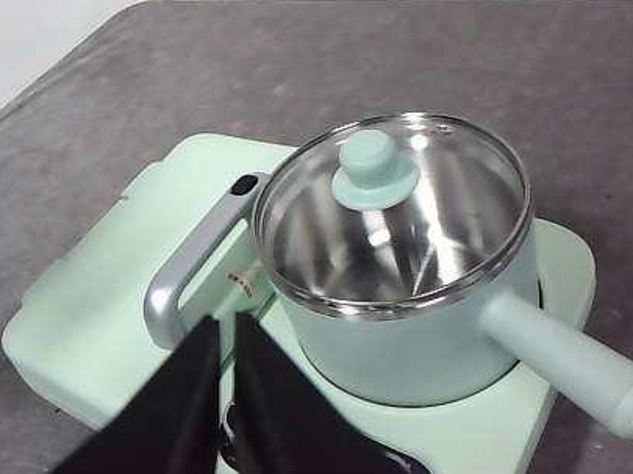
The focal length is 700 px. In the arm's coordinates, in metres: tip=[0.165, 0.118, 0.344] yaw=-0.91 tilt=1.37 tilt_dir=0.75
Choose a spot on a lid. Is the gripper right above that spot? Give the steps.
Lid: pixel (394, 208)
Where the gripper would land: below the picture
Error right in the picture ≈ 0.037 m
Error up in the picture ≈ 0.241 m
Picture right, in the arm's axes = (cos(yaw), sin(yaw)) = (cos(-0.91), sin(-0.91)) = (0.614, -0.790)
Picture up, in the arm's axes = (-sin(yaw), cos(yaw)) = (0.790, 0.614)
Move = error right × picture right + error up × picture up = 0.037 × (0.614, -0.790) + 0.241 × (0.790, 0.614) = (0.213, 0.119) m
Goal = tip + move = (0.165, 0.118) + (0.213, 0.119) = (0.378, 0.237) m
Distance to move = √(0.213² + 0.119²) = 0.244 m
Lined up (within 0.02 m)? 0.244 ≥ 0.02, so no
